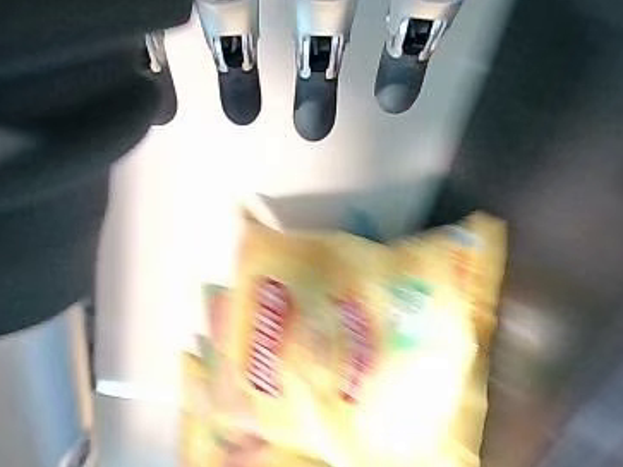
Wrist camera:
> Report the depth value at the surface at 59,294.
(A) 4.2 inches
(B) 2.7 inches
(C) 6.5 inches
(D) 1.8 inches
(B) 2.7 inches
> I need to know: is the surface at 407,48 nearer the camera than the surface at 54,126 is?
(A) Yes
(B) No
(B) No
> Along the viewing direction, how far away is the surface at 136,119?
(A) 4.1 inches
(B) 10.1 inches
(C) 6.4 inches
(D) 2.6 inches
(D) 2.6 inches
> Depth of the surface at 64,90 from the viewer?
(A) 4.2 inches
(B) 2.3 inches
(B) 2.3 inches
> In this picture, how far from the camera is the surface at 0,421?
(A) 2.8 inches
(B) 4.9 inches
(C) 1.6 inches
(A) 2.8 inches
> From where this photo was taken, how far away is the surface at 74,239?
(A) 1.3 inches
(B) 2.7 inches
(B) 2.7 inches
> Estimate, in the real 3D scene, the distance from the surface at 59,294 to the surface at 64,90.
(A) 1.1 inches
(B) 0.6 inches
(A) 1.1 inches
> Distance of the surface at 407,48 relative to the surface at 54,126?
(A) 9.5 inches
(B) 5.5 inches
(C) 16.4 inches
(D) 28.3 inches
(B) 5.5 inches
